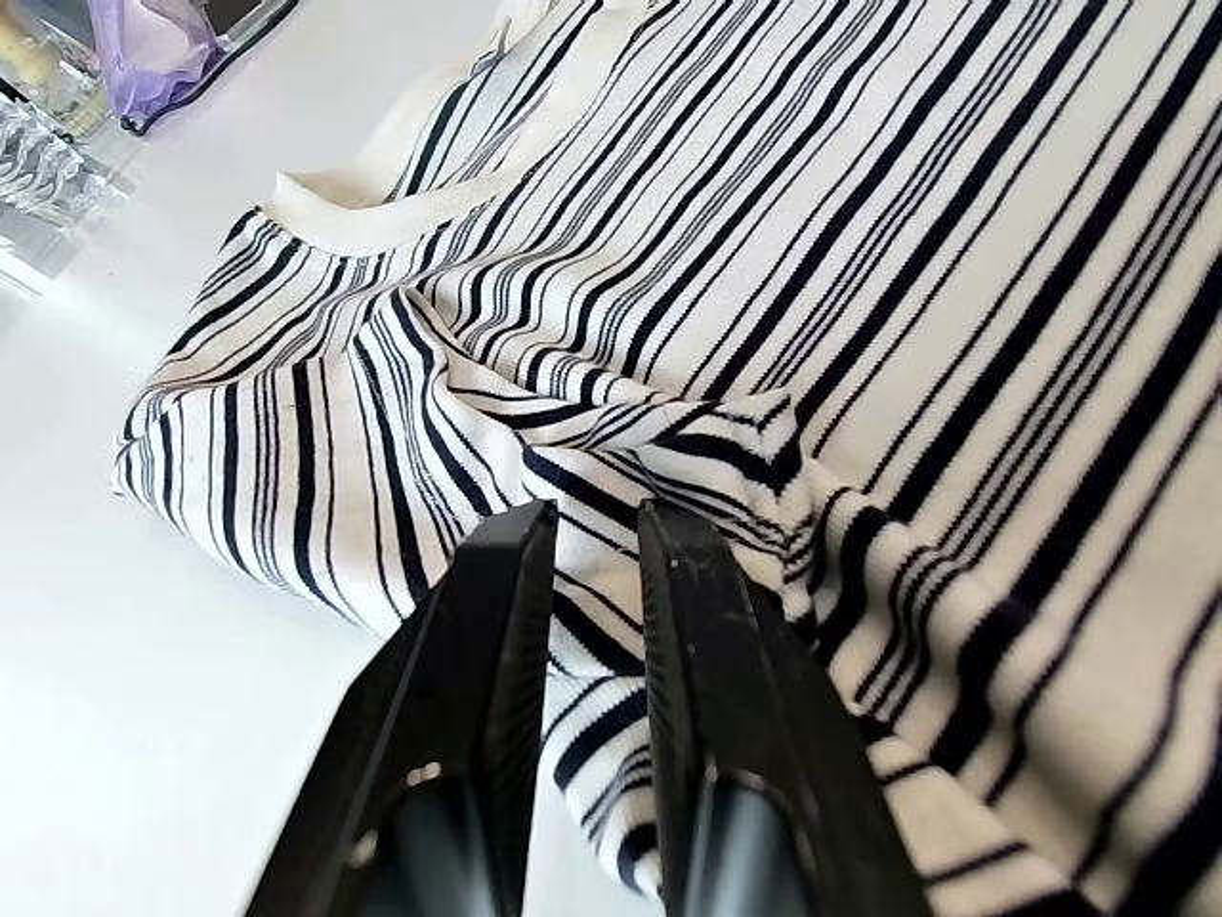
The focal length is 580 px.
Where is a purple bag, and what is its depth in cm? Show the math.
Position in the image: (159, 46)
Edges: (102, 63), (217, 43)
Size in pixels = √((217 - 102)² + (63 - 43)²) = 117 px
True size ≈ 10.6 cm
Distance = focal length × true size / size in pixels = 580 × 10.6 / 117 = 52.5 cm
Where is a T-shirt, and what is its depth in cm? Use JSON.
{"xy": [850, 281], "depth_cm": 11.5}
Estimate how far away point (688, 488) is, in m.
0.104
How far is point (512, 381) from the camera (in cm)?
13.6
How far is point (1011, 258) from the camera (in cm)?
10.1
